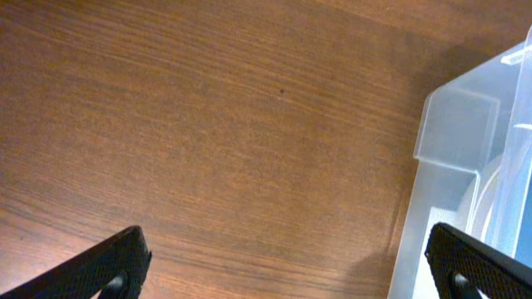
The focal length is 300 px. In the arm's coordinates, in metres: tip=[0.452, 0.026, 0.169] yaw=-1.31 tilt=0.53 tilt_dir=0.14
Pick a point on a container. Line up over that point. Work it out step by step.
Container: pixel (514, 113)
Where the gripper would land: (275, 187)
Error right in the image ≈ 0.119 m
Error up in the image ≈ 0.050 m
Image right, in the arm's axes = (cos(yaw), sin(yaw)) = (cos(-1.31), sin(-1.31)) = (0.258, -0.966)
Image up, in the arm's axes = (-sin(yaw), cos(yaw)) = (0.966, 0.258)
Move = error right × image right + error up × image up = 0.119 × (0.258, -0.966) + 0.050 × (0.966, 0.258) = (0.079, -0.102) m
Goal = tip + move = (0.452, 0.026) + (0.079, -0.102) = (0.531, -0.076) m
Length of the move = √(0.079² + (-0.102)²) = 0.129 m
Lined up already (within 0.02 m)? 0.129 ≥ 0.02, so no
